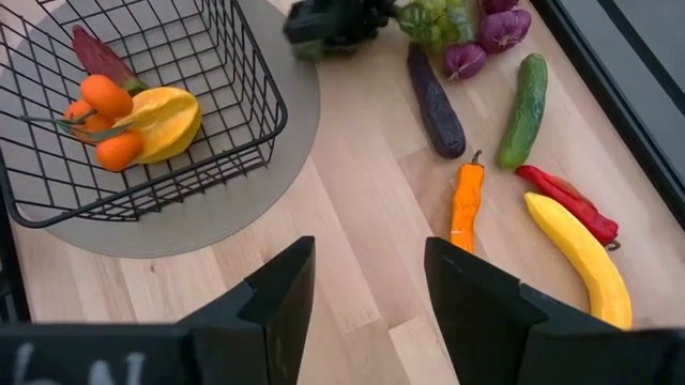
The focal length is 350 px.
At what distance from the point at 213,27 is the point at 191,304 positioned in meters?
0.344

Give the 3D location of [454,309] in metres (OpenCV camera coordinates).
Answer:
(0.028, 0.029, 0.086)

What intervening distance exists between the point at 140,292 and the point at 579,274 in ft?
1.585

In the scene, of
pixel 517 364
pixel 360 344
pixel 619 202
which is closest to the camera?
pixel 517 364

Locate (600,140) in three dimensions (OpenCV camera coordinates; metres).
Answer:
(0.334, -0.067, 0.441)

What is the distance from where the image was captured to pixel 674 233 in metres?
0.413

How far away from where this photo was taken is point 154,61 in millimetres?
432

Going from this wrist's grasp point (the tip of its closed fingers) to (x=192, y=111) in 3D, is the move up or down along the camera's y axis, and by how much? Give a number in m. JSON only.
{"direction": "up", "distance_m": 0.104}

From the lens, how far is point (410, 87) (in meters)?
0.444

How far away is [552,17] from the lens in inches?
18.72

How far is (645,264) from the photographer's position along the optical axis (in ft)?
1.315

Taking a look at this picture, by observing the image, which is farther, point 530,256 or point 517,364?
point 530,256

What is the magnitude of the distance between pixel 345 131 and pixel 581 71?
13.09 inches

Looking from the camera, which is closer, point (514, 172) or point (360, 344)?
point (360, 344)

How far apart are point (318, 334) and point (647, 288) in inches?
14.84

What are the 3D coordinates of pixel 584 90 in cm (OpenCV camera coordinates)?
(32.6, -13.7, 45.9)

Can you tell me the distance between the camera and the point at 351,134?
0.423 meters

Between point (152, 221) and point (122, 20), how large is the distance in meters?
0.273

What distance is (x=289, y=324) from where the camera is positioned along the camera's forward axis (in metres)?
0.070

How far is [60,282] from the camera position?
0.362 metres

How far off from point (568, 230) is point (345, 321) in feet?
0.870

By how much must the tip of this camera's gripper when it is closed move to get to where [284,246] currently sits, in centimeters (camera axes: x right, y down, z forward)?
(-7.3, 4.1, 27.4)

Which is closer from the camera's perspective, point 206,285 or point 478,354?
point 478,354

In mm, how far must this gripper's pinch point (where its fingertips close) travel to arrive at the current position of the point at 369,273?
278

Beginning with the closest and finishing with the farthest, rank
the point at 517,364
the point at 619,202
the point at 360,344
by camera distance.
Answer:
the point at 517,364 < the point at 360,344 < the point at 619,202

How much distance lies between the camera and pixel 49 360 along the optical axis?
0.034 m

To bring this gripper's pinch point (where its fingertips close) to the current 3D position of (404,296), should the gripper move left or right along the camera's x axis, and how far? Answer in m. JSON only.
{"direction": "right", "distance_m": 0.058}
